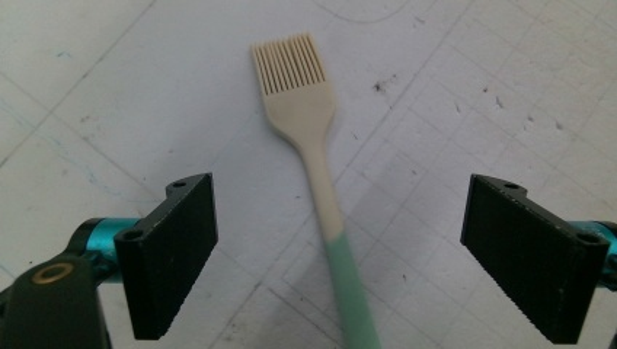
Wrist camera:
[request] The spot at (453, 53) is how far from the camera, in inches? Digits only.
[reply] 6.0
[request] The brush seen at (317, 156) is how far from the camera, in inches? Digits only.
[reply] 5.6
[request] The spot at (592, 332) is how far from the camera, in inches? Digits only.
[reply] 5.4
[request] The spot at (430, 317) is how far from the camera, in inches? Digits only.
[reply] 5.4
